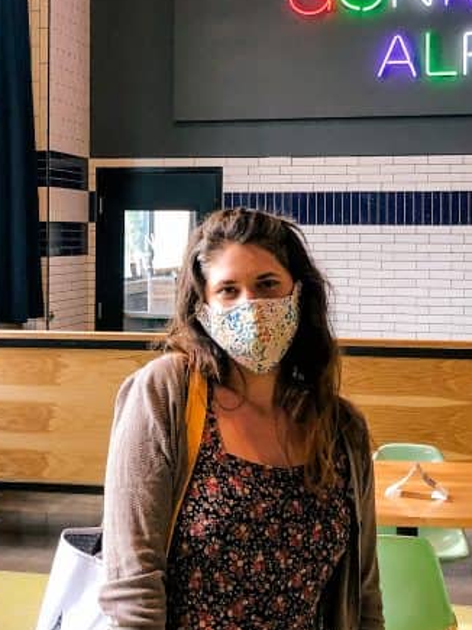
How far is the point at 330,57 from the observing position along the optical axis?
309 inches

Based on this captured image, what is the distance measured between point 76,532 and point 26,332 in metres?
4.09

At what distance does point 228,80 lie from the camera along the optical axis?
8.03m

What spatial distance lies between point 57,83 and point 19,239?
4.24 ft

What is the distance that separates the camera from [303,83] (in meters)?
7.92

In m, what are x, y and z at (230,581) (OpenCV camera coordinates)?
(-0.01, 0.36, 1.56)

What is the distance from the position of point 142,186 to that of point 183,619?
272 inches

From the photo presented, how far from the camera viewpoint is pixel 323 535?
1640mm

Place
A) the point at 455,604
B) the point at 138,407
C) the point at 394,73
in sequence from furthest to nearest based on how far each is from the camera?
the point at 394,73, the point at 455,604, the point at 138,407

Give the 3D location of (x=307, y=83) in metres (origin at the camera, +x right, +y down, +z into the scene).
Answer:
(0.51, -1.65, 7.91)

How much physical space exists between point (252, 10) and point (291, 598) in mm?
6864

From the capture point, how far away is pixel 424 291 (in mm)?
7917

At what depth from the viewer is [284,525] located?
5.24 feet

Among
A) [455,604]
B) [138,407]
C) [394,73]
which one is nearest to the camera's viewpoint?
[138,407]

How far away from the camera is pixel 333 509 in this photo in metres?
1.66

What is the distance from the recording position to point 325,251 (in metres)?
8.07

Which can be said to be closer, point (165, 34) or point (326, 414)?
point (326, 414)

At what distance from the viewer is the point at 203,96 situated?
8073 millimetres

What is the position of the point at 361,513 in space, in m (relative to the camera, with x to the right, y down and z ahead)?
(0.18, 0.29, 1.71)

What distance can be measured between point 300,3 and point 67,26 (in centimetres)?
167

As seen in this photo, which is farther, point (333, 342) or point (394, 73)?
point (394, 73)

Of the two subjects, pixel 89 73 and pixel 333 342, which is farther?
pixel 89 73

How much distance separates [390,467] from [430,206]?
13.0 ft
